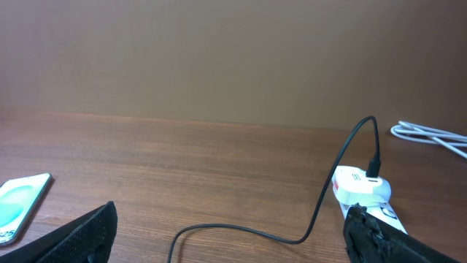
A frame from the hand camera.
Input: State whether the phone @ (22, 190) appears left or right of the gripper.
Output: Left.
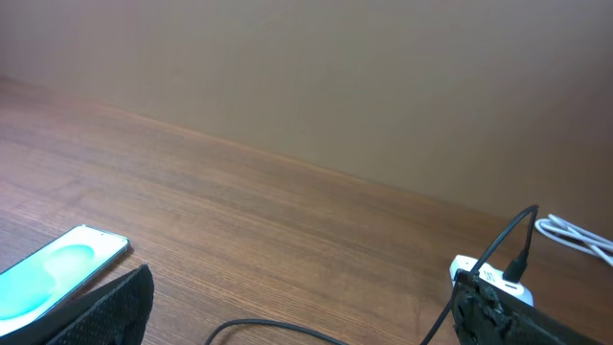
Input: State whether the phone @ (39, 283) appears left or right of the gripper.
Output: Left.
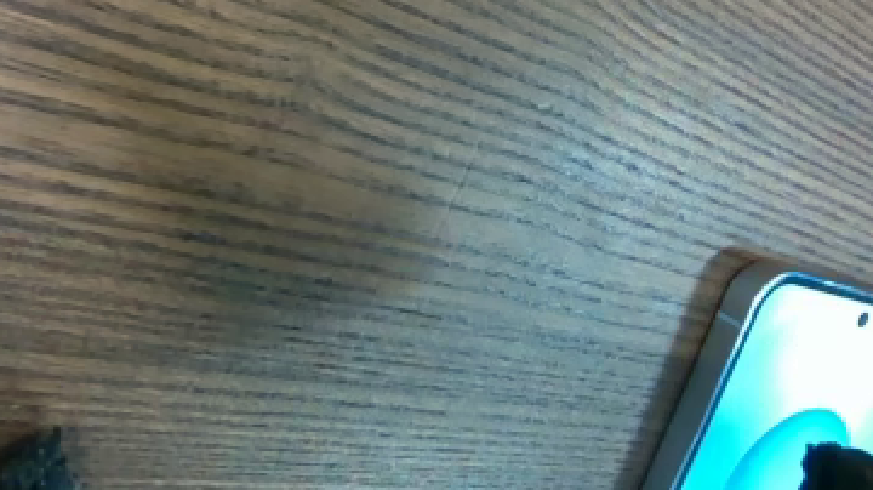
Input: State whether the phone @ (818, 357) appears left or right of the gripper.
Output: Right.
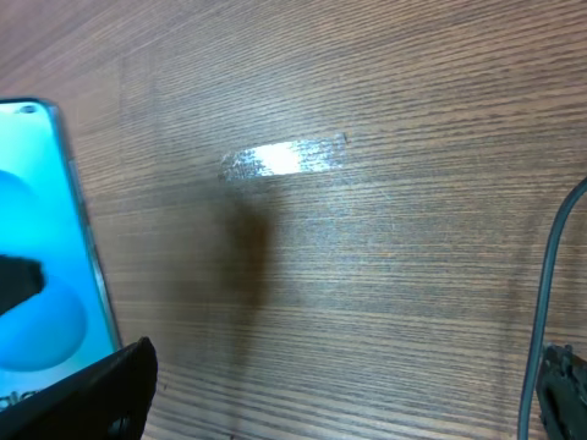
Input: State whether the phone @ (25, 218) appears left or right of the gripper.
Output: Left.
